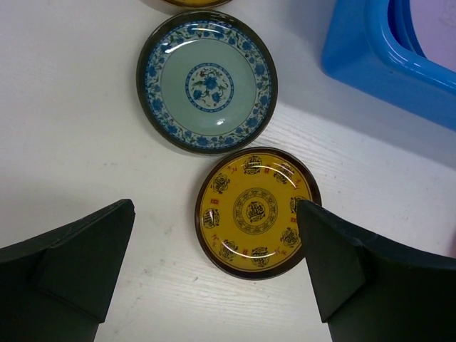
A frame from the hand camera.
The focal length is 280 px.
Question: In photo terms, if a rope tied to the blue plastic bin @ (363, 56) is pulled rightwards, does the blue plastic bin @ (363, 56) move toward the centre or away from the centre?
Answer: away from the centre

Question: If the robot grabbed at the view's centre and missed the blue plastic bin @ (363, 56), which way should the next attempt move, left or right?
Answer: right

